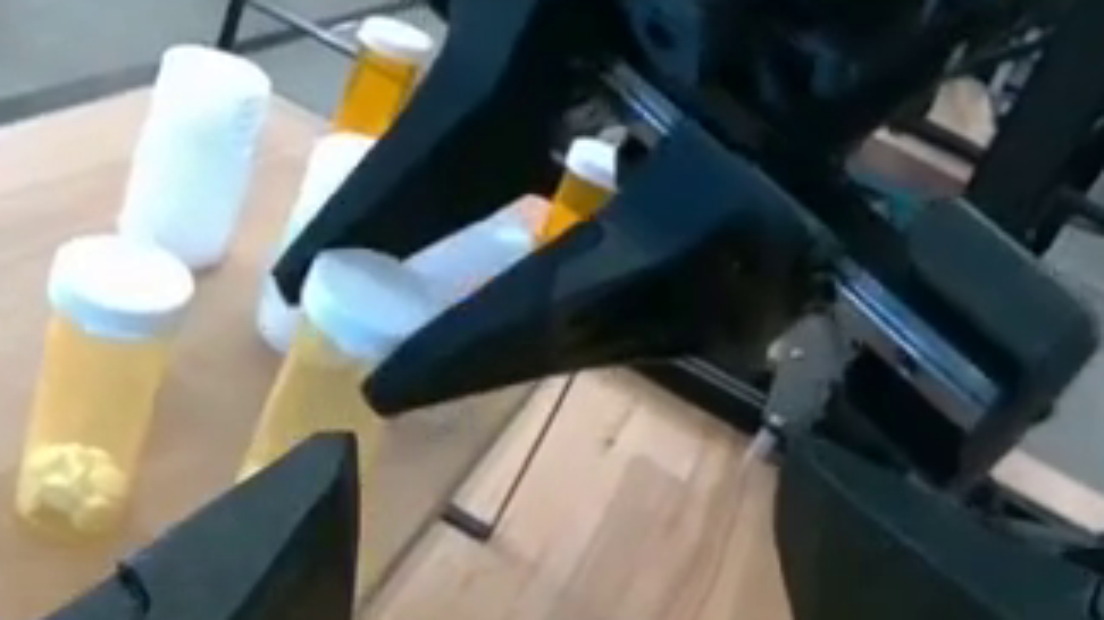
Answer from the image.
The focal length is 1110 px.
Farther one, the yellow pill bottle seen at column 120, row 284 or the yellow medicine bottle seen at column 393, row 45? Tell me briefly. That would be the yellow medicine bottle.
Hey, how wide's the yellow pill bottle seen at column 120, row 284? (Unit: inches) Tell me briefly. I'd put it at 0.9 inches.
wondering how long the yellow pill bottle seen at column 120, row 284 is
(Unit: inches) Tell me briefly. 2.6 inches, roughly.
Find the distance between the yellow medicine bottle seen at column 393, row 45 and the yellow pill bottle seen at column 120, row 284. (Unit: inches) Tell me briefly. Estimated: 8.6 inches.
